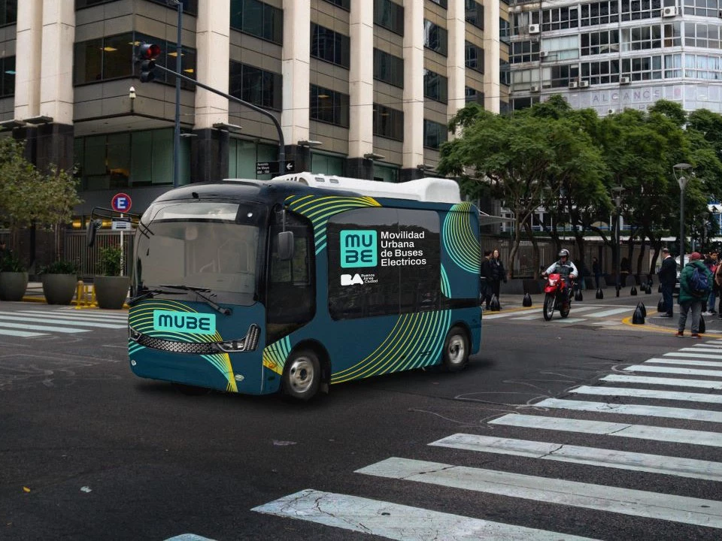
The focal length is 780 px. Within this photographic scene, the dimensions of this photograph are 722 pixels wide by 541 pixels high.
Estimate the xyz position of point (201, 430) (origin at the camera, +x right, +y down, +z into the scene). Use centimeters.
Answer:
(-157, 158, 770)

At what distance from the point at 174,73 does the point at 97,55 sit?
16.9 metres

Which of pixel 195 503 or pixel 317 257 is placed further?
pixel 317 257

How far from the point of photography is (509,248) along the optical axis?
41.1 metres

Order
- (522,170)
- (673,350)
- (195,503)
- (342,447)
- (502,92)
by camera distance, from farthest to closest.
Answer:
(502,92) > (522,170) > (673,350) > (342,447) > (195,503)

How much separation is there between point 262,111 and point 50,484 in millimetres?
18657

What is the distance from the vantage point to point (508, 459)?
6.68m

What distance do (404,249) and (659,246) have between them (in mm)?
46280

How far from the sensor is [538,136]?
104 feet

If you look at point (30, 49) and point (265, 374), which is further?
point (30, 49)

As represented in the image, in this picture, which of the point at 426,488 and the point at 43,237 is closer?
the point at 426,488

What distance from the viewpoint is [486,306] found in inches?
1028

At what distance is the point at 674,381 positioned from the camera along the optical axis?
1090 cm

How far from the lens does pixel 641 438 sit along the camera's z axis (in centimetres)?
748

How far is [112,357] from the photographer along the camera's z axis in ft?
41.3

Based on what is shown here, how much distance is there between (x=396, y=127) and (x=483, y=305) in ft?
74.5

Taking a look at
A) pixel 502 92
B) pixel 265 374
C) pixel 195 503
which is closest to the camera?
pixel 195 503

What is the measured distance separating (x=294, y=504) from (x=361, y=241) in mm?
5099

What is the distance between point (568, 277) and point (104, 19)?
2435 cm

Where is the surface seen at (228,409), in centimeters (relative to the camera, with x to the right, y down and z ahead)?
(-151, 157, 887)

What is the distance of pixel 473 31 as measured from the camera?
55.8m

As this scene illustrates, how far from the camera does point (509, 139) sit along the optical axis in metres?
31.8

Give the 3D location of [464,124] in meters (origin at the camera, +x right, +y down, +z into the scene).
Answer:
(5.03, -7.12, 38.20)
